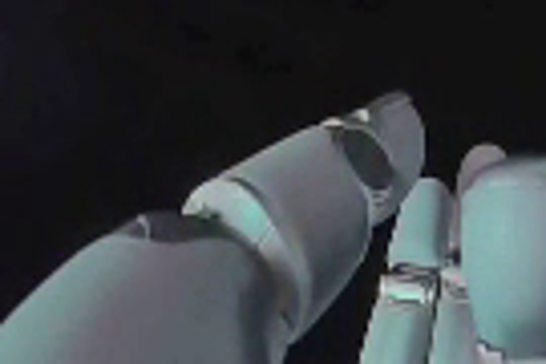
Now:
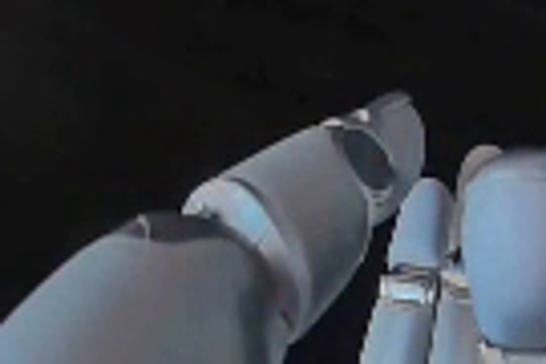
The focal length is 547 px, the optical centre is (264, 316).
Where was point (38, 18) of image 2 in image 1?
[42, 13]
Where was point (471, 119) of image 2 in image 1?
[469, 120]
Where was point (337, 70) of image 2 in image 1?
[342, 61]
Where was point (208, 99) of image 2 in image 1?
[212, 91]
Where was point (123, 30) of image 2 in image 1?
[126, 24]
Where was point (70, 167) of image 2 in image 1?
[75, 162]
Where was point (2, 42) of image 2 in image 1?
[5, 37]
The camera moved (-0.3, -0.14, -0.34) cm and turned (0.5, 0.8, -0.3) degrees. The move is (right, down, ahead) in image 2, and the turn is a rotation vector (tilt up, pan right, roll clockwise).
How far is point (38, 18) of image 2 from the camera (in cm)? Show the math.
Match in image 1: (42, 13)
Lens distortion: too large to triangulate
Depth ≈ 104.4 cm
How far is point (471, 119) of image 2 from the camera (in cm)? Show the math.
Match in image 1: (469, 120)
Lens distortion: too large to triangulate
Depth ≈ 70.1 cm
